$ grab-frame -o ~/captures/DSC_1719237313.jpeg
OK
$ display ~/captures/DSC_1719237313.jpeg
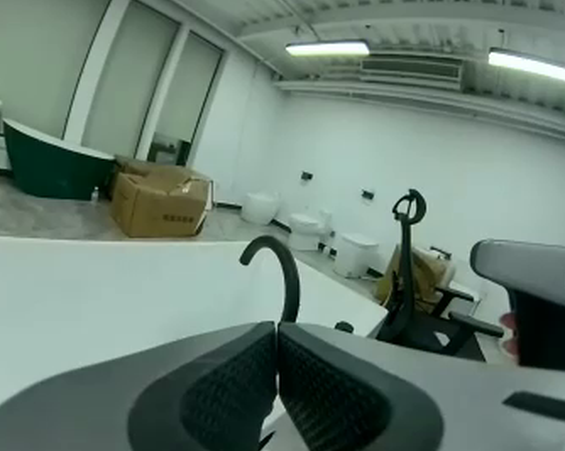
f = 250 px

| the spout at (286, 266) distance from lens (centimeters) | 40 |
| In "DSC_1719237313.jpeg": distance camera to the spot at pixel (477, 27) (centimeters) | 169 |
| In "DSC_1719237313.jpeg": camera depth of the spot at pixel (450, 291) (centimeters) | 142 |
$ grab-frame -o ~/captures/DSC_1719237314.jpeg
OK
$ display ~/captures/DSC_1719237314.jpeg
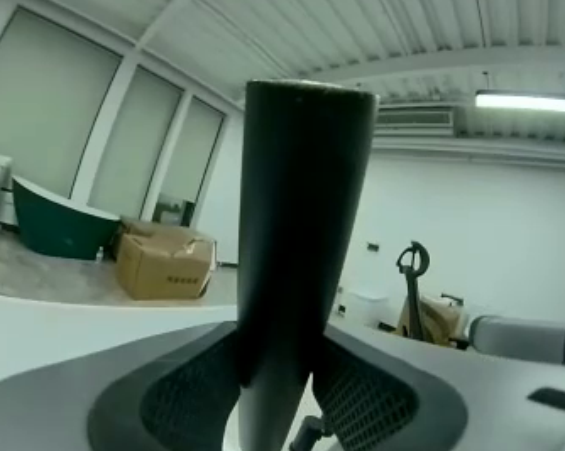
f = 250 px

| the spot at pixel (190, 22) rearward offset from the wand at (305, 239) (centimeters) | 221 |
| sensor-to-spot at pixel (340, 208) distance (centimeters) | 7 |
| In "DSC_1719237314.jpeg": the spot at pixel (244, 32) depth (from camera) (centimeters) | 215 |
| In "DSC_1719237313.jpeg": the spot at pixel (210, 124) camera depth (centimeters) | 382 |
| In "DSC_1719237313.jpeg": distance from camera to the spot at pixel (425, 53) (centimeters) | 229 |
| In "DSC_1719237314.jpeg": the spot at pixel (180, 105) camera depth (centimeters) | 342 |
